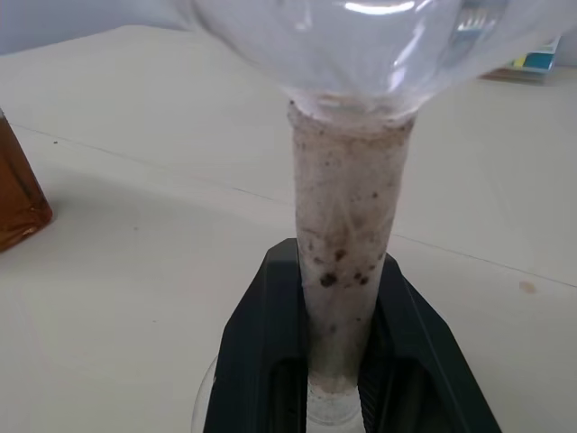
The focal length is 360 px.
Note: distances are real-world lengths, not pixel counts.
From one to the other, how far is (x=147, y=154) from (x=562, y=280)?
257 mm

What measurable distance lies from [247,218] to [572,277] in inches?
6.14

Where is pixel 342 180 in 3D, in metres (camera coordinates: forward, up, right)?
(0.051, 0.005, 0.008)

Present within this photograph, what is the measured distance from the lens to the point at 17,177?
17.1cm

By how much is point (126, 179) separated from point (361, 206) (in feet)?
0.708

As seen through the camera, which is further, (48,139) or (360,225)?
(48,139)

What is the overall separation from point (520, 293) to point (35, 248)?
0.235 metres

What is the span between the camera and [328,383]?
0.232 feet

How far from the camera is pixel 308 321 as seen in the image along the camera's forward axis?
6.5 cm

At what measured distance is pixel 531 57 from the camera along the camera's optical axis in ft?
1.142

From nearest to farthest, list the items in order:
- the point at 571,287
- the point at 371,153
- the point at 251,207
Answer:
the point at 371,153 < the point at 571,287 < the point at 251,207

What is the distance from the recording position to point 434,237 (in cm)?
17.9

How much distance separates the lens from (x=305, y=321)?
6.4 cm

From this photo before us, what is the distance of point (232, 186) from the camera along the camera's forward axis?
22.1 centimetres

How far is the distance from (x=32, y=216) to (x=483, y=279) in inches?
8.76

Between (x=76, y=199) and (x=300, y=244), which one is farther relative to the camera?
(x=76, y=199)

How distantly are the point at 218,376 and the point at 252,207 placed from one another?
15.0cm

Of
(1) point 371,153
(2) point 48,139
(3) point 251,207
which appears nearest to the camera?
(1) point 371,153

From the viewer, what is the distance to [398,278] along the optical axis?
0.074m

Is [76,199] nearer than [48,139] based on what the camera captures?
Yes

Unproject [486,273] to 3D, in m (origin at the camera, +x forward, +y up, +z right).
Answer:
(0.160, -0.026, 0.092)

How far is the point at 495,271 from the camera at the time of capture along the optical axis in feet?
0.527

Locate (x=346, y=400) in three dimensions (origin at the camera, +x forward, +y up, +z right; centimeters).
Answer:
(8.6, -4.5, 1.5)
